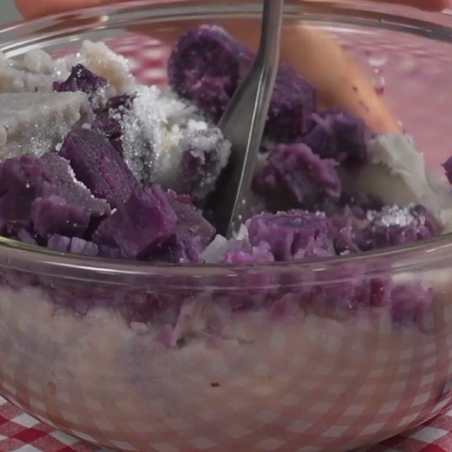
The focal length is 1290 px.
the point at (x=179, y=117) depth value	46 centimetres
the point at (x=60, y=240) depth value	37 centimetres
the purple sweet potato chunk seen at (x=225, y=72) depth value	48 centimetres
the point at (x=198, y=92) depth value	48 centimetres
the point at (x=152, y=117) depth value	45 centimetres
d(the point at (x=179, y=117), the purple sweet potato chunk seen at (x=225, y=72))	3 centimetres
distance between the point at (x=152, y=117) and the point at (x=60, y=240)	9 centimetres
